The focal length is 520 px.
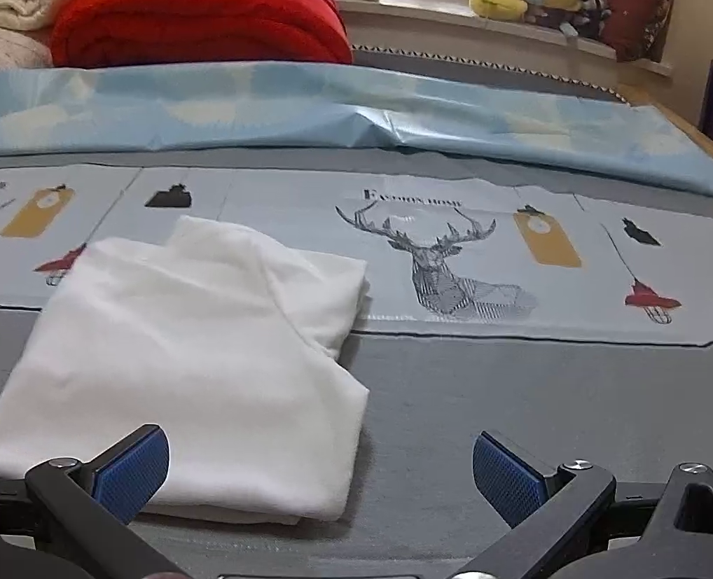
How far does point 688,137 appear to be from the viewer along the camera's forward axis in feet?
3.078

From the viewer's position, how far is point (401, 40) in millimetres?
1323

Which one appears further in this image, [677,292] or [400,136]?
[400,136]

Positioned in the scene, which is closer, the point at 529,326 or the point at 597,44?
the point at 529,326

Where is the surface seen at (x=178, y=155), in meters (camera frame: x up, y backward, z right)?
(0.195, -0.709, -0.253)

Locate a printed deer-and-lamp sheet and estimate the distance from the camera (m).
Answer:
[466, 261], 0.540 m

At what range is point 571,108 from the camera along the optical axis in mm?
957

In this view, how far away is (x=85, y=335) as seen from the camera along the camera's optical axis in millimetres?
335

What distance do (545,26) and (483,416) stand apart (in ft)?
4.507

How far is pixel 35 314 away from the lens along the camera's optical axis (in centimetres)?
40.8

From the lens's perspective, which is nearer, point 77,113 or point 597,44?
point 77,113

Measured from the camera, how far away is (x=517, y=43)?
131.4 cm

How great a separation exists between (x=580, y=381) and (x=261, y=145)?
1.801 feet

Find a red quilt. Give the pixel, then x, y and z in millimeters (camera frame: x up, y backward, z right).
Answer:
(201, 24), at (467, -809, -263)

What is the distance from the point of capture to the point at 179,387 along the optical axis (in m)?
0.312

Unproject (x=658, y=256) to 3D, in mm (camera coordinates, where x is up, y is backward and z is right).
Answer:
(46, -602, 393)

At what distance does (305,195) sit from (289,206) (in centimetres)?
3.4

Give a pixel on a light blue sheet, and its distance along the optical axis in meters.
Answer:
(255, 121), 0.767 meters

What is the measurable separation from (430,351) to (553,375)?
106 millimetres

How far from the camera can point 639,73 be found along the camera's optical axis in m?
1.318
